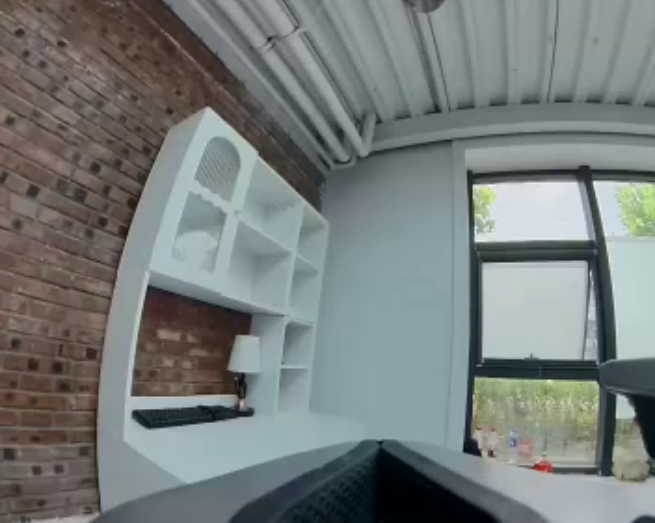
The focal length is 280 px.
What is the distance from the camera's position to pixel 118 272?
925mm

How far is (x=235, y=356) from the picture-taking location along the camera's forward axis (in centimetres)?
124.9

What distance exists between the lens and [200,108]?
4.367 ft

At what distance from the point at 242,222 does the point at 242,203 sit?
0.248ft

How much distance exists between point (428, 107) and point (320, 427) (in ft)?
7.284

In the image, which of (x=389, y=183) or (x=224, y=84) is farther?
(x=389, y=183)

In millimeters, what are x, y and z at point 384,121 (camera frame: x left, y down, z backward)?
(-419, -1120, -2137)

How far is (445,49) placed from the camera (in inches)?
57.83

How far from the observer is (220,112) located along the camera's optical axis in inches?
56.86

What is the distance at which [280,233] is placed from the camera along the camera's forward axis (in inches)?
60.29

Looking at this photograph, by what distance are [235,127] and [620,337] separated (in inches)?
104.32

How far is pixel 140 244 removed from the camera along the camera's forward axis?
2.914 feet

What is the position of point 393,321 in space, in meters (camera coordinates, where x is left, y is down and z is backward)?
(-0.394, 0.356, -1.630)

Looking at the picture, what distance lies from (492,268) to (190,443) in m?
2.001

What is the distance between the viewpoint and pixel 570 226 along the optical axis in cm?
157.4

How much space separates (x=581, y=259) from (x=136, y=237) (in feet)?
7.980

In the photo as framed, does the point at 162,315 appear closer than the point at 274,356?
Yes

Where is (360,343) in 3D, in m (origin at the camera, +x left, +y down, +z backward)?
(-0.193, 0.502, -1.666)

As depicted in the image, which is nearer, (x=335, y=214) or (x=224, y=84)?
(x=224, y=84)

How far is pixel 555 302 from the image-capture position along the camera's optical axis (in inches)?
59.55

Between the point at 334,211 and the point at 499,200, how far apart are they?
1.270 meters
